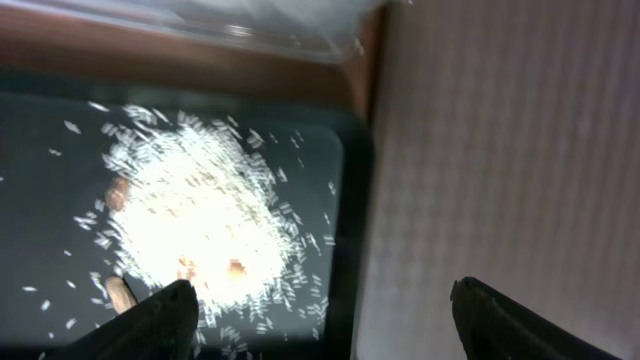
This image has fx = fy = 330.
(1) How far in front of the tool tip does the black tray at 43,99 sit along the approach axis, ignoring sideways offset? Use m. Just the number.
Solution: 0.120
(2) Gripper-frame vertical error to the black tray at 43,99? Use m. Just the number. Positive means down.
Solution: -0.032
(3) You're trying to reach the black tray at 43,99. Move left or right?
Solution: left
